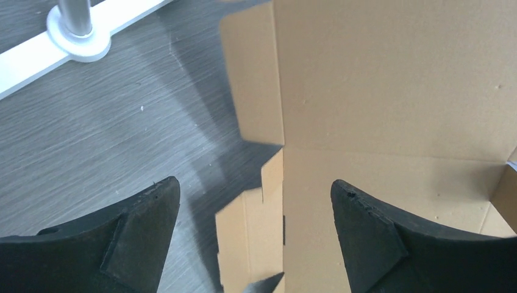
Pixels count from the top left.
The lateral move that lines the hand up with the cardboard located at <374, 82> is 12 centimetres right.
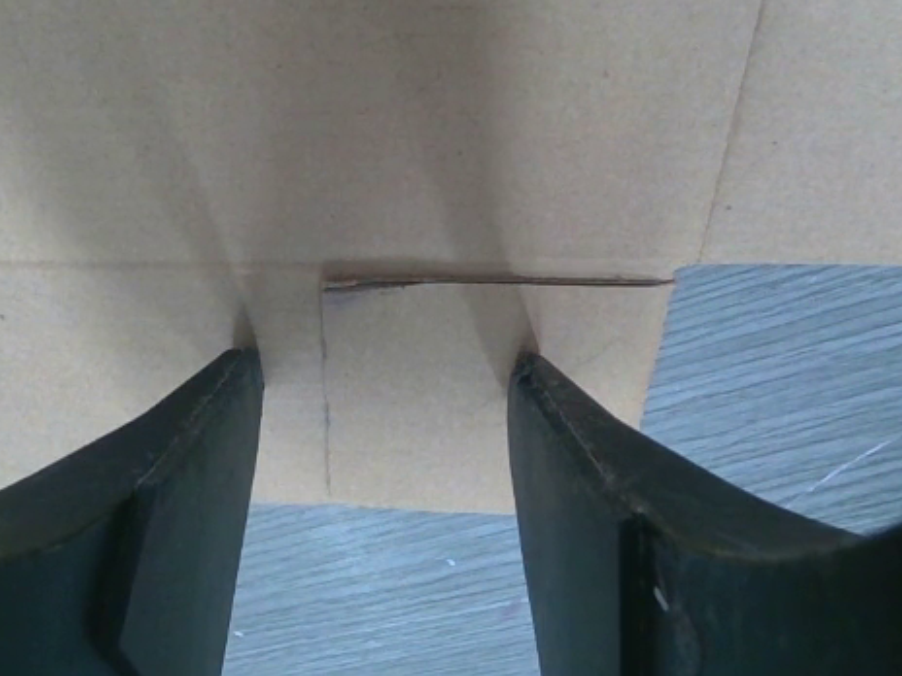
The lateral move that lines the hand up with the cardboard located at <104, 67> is 4 centimetres left.
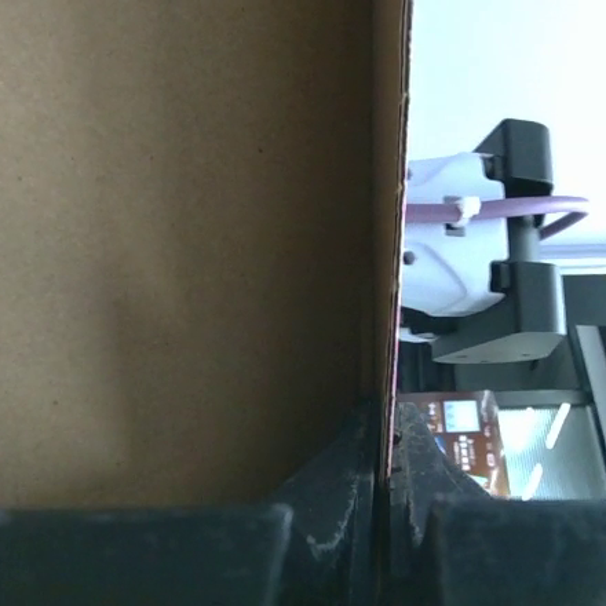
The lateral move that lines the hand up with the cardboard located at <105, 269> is 6 centimetres left.
